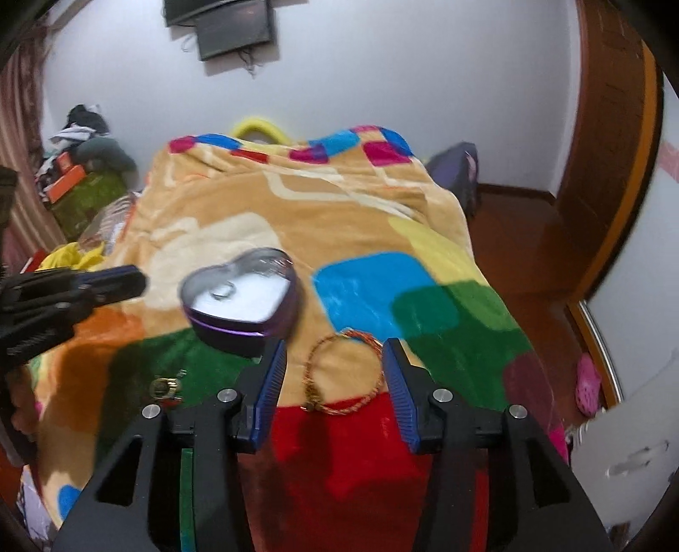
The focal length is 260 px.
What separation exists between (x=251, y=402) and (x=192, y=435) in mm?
23

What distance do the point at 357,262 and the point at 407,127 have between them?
1338 millimetres

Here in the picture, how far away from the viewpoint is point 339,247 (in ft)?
0.872

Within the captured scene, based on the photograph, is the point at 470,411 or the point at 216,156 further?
the point at 216,156

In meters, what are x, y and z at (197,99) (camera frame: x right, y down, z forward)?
(-0.740, -1.010, 1.061)

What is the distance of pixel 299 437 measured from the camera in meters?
0.132

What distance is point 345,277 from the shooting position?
0.776 feet

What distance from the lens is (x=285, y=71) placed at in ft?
3.295

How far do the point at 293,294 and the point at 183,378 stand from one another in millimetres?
110

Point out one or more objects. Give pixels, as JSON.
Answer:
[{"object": "red-gold braided bracelet", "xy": [340, 373]}]

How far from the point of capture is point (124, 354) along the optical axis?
0.579 ft

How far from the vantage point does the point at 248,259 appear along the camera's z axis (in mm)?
231

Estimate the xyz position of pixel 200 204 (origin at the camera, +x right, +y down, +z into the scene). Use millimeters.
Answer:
(-190, -111, 340)

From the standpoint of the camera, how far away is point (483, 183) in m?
1.447

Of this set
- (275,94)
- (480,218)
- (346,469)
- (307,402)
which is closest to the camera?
(346,469)

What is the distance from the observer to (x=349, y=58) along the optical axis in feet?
3.131

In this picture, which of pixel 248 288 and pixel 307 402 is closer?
pixel 307 402

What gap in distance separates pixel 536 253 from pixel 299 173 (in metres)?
1.288
